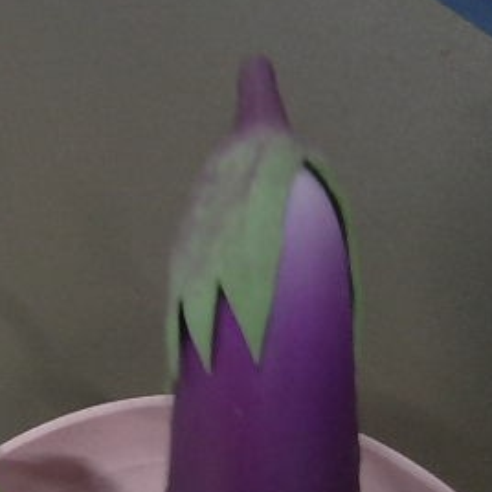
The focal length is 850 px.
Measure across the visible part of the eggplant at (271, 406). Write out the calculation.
Physical size ≈ 3.1 cm
Edge pixels: (173, 410), (355, 404)
Size in the image = sqrt((355 - 173)^2 + (410 - 404)^2) = 182 px
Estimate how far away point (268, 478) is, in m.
0.13
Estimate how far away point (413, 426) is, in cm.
22.5
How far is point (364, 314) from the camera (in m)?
0.24
